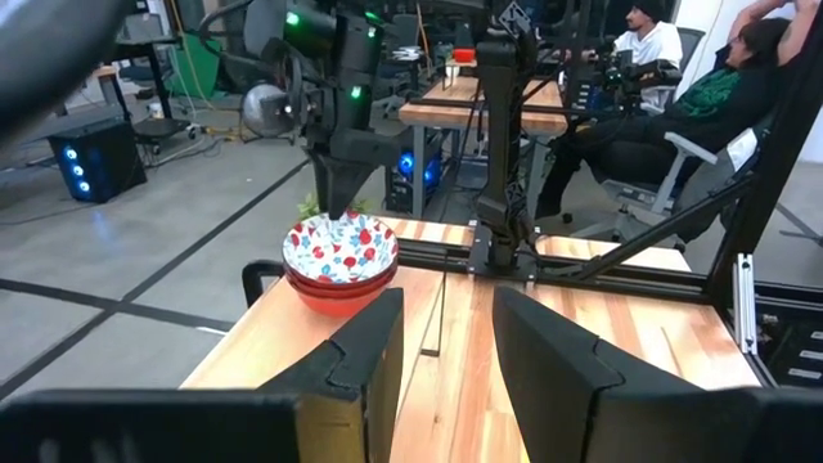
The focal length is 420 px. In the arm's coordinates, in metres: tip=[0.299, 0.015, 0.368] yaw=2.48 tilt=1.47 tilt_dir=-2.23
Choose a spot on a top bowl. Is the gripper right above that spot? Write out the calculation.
Top bowl: pixel (338, 251)
Going straight down, the gripper lands: below the picture
Offset right in the picture ≈ -0.104 m
Offset up in the picture ≈ 0.336 m
Picture right, in the arm's axes = (cos(yaw), sin(yaw)) = (cos(2.48), sin(2.48)) = (-0.789, 0.614)
Picture up, in the arm's axes = (-sin(yaw), cos(yaw)) = (-0.614, -0.789)
Move = offset right * picture right + offset up * picture up = -0.104 * (-0.789, 0.614) + 0.336 * (-0.614, -0.789) = (-0.124, -0.329) m
Target = tip + move = (0.299, 0.015) + (-0.124, -0.329) = (0.175, -0.314) m
Distance to move = sqrt((-0.124)^2 + (-0.329)^2) = 0.352 m
Lined up (within 0.02 m)? 0.352 >= 0.02, so no
